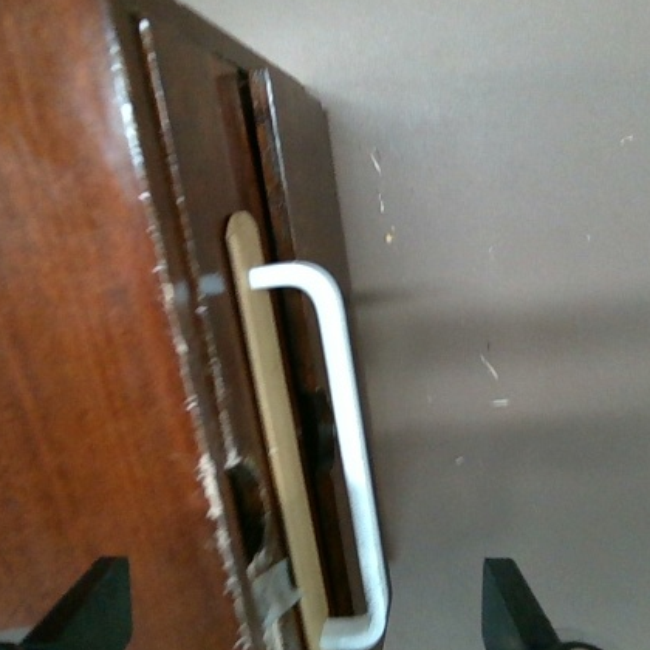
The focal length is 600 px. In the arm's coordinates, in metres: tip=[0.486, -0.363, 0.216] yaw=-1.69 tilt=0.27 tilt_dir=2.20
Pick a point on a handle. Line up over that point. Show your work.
Handle: at (348, 449)
Spot straight below the gripper: (353, 460)
Gap right in the picture: about -0.001 m
Gap up in the picture: about 0.004 m
Picture right, in the arm's axes = (cos(yaw), sin(yaw)) = (cos(-1.69), sin(-1.69)) = (-0.119, -0.993)
Picture up, in the arm's axes = (-sin(yaw), cos(yaw)) = (0.993, -0.119)
Move = gap right * picture right + gap up * picture up = -0.001 * (-0.119, -0.993) + 0.004 * (0.993, -0.119) = (0.004, 0.001) m
New position = tip + move = (0.486, -0.363) + (0.004, 0.001) = (0.490, -0.362) m
Length of the move = sqrt(0.004^2 + 0.001^2) = 0.004 m
Already lined up (within 0.02 m)? 0.004 < 0.02, so yes
